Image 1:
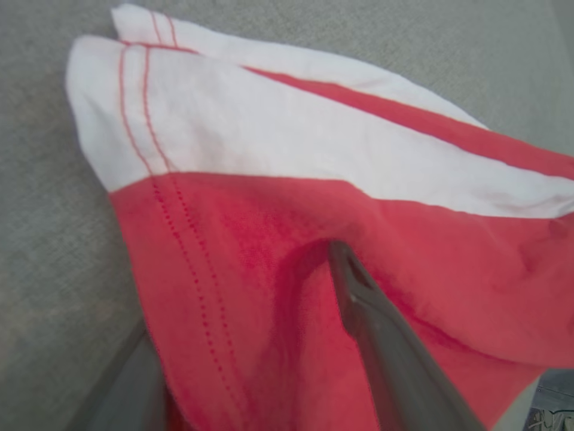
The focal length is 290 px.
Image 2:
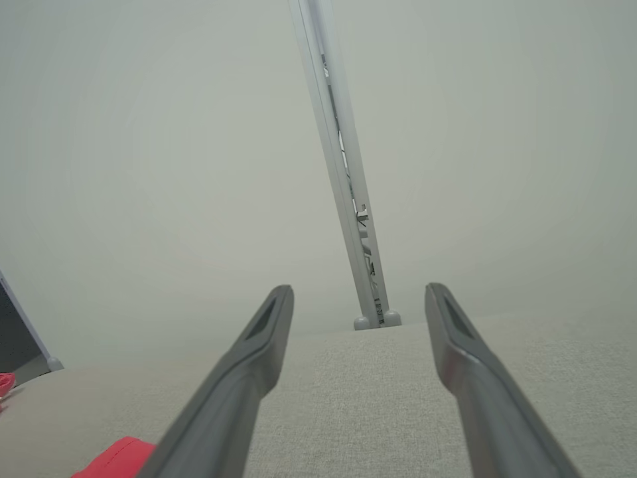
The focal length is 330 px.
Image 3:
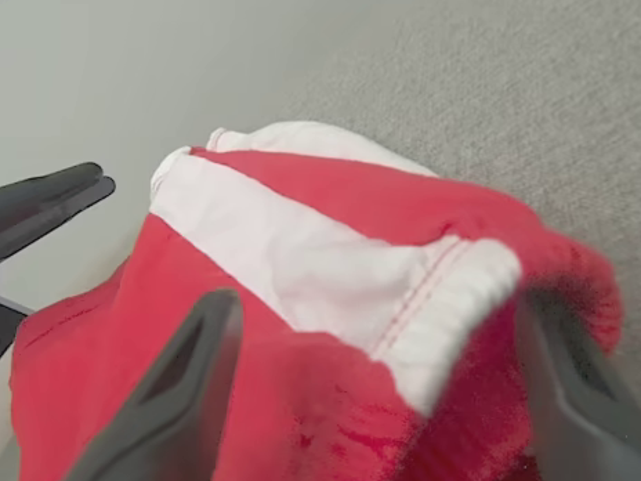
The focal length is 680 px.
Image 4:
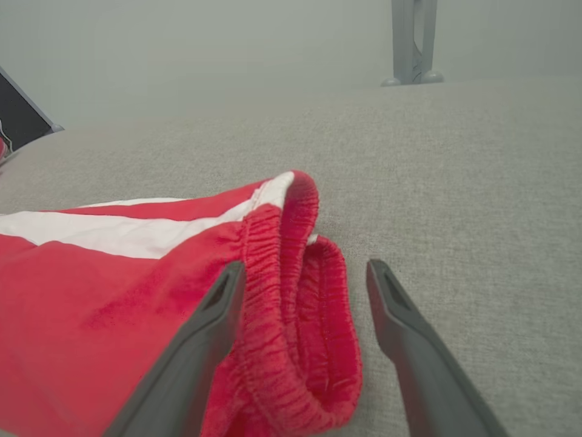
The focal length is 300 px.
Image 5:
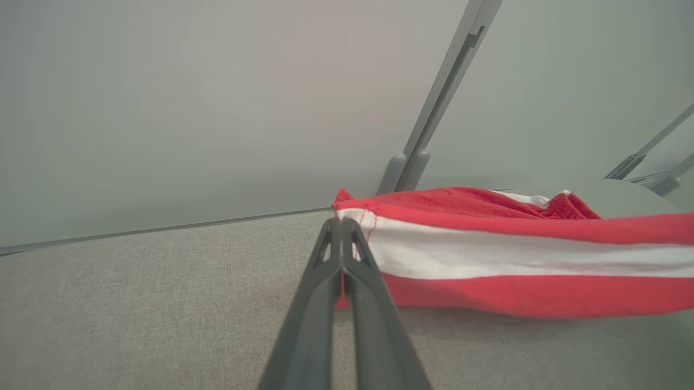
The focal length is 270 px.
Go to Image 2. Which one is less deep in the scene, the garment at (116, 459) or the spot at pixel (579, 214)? The garment at (116, 459) is closer.
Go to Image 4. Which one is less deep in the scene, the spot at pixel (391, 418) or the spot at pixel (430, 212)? That would be the spot at pixel (391, 418).
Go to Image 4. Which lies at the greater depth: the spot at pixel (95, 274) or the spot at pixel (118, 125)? My answer is the spot at pixel (118, 125).
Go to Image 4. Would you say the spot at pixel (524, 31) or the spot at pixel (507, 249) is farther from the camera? Farther: the spot at pixel (524, 31)
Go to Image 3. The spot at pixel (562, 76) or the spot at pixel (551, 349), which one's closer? I'd say the spot at pixel (551, 349).
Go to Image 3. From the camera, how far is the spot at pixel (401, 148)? Somewhere near 20.6 cm.
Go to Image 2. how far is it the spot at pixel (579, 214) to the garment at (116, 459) Looks like 78.3 cm.
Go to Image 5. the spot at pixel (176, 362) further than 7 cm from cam Yes
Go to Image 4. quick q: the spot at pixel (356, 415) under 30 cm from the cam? Yes
